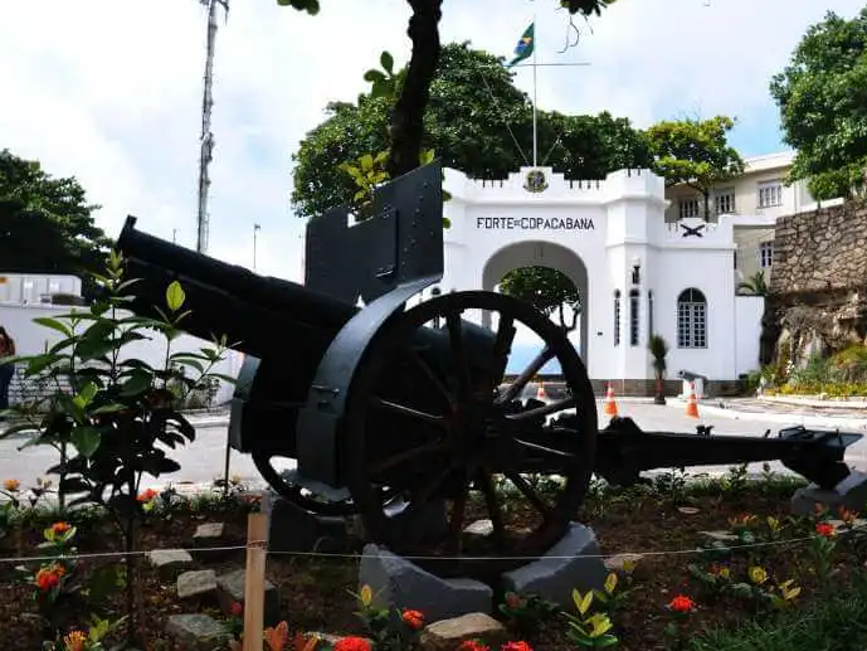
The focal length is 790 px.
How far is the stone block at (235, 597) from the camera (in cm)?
325.6
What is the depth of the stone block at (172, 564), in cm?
377.9
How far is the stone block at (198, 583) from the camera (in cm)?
346.9
